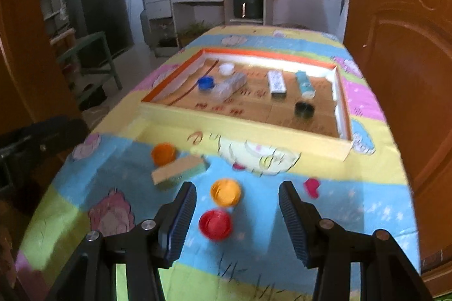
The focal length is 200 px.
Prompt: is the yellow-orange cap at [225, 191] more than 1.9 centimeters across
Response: yep

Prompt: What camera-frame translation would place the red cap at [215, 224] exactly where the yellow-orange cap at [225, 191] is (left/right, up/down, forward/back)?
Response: right 0.9 centimeters, up 2.7 centimeters, forward 2.6 centimeters

